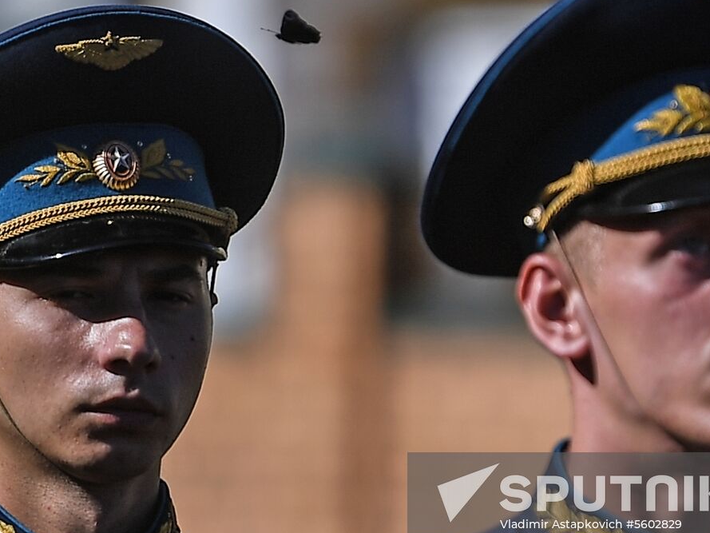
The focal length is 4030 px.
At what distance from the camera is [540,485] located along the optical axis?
7866mm

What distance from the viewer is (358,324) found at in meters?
24.3

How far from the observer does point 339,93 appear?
29.7m

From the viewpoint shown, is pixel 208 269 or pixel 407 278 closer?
pixel 208 269

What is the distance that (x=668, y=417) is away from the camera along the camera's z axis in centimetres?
732

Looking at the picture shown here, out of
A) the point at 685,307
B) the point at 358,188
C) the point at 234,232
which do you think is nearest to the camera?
the point at 685,307

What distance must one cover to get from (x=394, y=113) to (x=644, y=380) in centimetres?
2215

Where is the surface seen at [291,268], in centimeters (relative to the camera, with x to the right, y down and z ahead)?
(-38, 1, 2417)

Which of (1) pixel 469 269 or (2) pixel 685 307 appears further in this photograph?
(1) pixel 469 269

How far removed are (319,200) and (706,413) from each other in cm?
1688

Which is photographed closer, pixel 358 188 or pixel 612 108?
pixel 612 108

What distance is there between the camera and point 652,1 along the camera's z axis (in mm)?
7663

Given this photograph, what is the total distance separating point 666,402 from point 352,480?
16730 mm

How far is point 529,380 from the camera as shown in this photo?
2390 centimetres

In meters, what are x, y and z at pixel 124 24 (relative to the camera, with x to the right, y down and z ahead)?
(-0.46, -0.48, 8.07)

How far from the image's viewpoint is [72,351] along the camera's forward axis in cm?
777

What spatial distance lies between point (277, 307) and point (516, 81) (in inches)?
656

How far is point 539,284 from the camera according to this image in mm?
7827

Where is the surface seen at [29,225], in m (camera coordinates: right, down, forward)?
(-0.64, -0.08, 7.96)

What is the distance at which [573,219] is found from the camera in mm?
7725

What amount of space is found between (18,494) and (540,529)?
1.07 metres

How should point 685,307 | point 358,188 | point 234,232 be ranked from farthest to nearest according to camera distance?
point 358,188
point 234,232
point 685,307

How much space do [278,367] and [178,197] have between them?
53.1 feet
